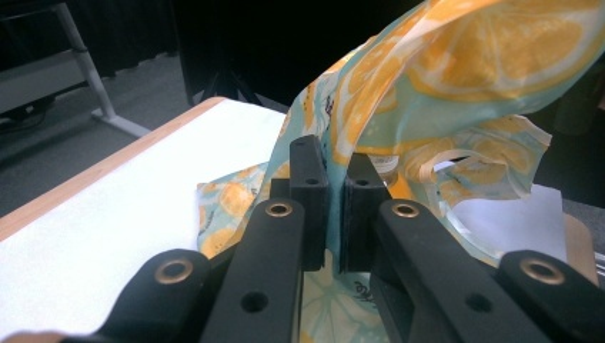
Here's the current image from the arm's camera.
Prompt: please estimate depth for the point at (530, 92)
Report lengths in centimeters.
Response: Approx. 11.4 centimeters

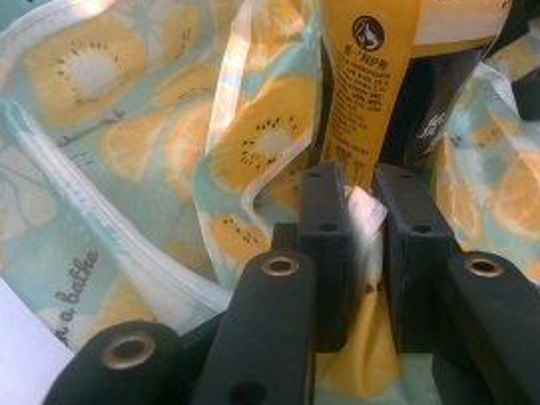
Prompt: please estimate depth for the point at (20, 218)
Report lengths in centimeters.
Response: Approx. 11.2 centimeters

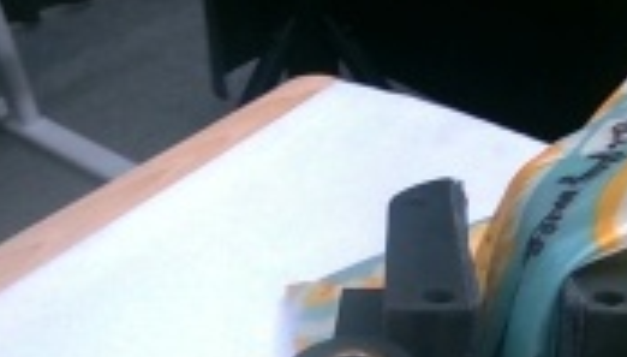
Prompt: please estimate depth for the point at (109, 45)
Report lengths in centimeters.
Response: Approx. 224.9 centimeters

